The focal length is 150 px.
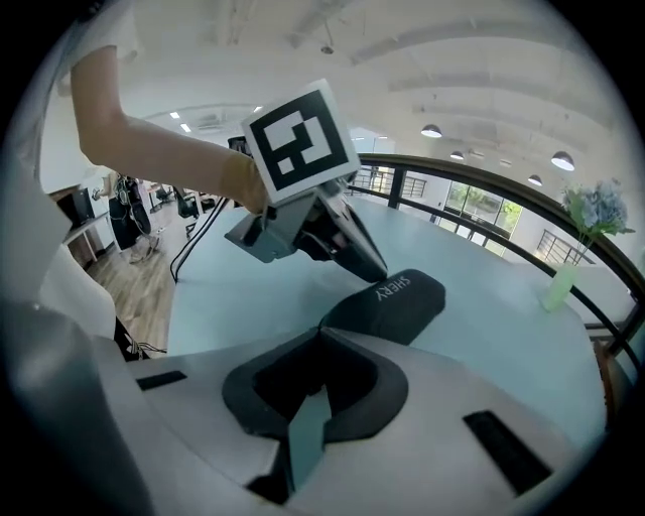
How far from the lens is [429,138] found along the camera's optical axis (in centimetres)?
373.6

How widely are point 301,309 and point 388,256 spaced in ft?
0.705

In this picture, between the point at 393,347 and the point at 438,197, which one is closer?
the point at 393,347

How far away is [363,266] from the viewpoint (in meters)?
0.150

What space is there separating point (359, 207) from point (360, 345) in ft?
2.146

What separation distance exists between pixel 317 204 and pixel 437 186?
655.5 cm

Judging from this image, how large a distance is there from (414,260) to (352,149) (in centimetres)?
29.1

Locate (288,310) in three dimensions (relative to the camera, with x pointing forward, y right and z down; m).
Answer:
(0.177, -0.042, 0.069)

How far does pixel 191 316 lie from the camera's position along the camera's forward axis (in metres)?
0.147

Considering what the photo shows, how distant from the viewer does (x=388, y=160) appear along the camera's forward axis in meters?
0.711

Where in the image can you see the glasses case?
(393, 301)

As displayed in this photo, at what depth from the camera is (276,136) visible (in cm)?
7.7

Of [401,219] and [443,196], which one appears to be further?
[443,196]

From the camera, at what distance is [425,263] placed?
285mm

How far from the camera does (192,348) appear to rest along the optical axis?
0.115m

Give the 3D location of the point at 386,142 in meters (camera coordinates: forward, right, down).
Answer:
(4.233, 2.145, -3.761)

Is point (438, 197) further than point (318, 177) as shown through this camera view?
Yes

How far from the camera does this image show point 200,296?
0.177 meters
